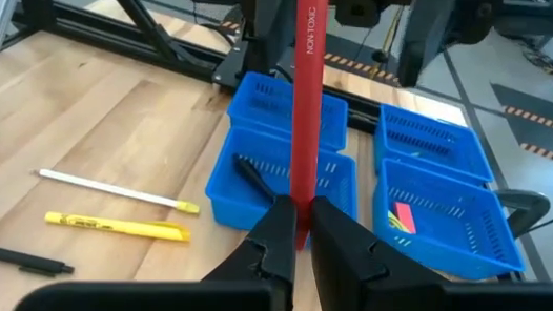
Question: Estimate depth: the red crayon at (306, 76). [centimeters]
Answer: The depth is 9.1 cm.

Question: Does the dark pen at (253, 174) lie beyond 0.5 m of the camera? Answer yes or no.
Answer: no

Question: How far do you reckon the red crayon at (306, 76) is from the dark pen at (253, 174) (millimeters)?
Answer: Around 317 mm.

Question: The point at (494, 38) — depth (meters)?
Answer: I'd estimate 4.082 m.

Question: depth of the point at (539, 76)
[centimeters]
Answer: Close to 352.0 cm.

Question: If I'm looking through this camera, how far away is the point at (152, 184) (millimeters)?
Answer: Looks like 384 mm.

